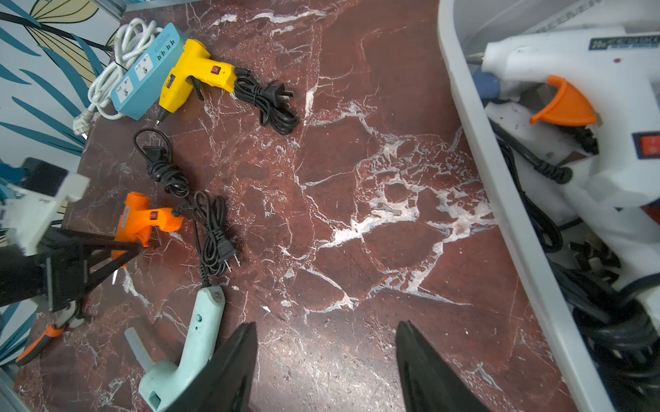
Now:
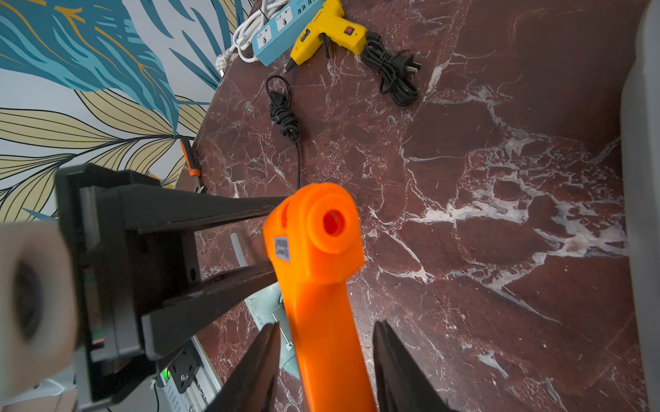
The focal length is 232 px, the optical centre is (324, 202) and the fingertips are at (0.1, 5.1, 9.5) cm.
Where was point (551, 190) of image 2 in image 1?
[428, 182]
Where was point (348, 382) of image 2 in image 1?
out of view
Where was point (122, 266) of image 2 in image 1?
out of view
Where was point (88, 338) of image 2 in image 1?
out of view
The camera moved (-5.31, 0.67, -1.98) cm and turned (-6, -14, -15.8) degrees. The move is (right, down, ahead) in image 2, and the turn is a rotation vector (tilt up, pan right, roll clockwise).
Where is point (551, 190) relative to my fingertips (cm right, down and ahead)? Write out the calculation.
Match in image 1: (428, 182)
Lens distortion: small
Without the rotation = (428, 182) rotated by (6, 14, 15.8) degrees = (512, 195)
Parallax in x = 512 - 551 = -39 px
Pixels from centre = 512 - 324 = 188 px
Depth = (focal length × move right - pixels from centre × move ahead) / parallax = (232 × (-5.31) - 188 × (-1.98)) / (-39) = (-1231.92 - (-372.24)) / (-39) = -859.68 / (-39) = 22.0 cm
Right of the camera = (x - centre x) × depth / focal length = (551 - 324) × 22.0 / 232 = 21.5 cm
Down from the camera = (y - centre y) × depth / focal length = (190 - 202) × 22.0 / 232 = -1.1 cm
From the fingertips = (right, down, depth) - fingertips = (21.5, -1.1, 22.0) - (0.1, 5.1, 9.5) = (21.4, -6.2, 12.5) cm
If I closed now, would that point be between the fingertips? no
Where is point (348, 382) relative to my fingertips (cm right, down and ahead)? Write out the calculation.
Match in image 1: out of view, so can't triangulate
Estimated depth ≈ 7.9 cm
Right of the camera ≈ 0.8 cm
Down from the camera ≈ 5.7 cm
From the fingertips = (right, down, depth) - fingertips = (0.8, 5.7, 7.9) - (0.1, 5.1, 9.5) = (0.7, 0.6, -1.6) cm
If I closed now, would that point be between the fingertips? yes
